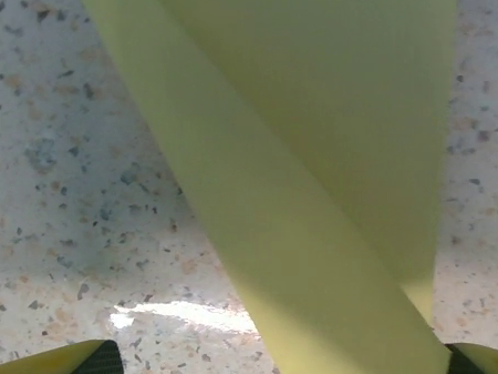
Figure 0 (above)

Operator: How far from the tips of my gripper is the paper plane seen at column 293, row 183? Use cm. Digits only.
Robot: 3.9
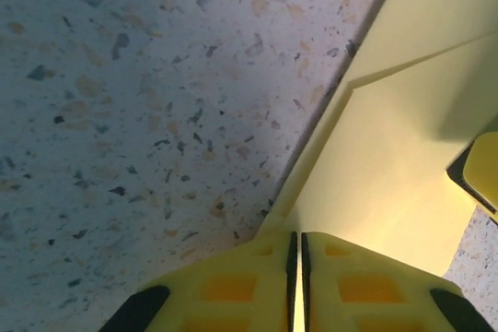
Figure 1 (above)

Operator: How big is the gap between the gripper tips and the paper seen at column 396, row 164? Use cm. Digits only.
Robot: 4.0
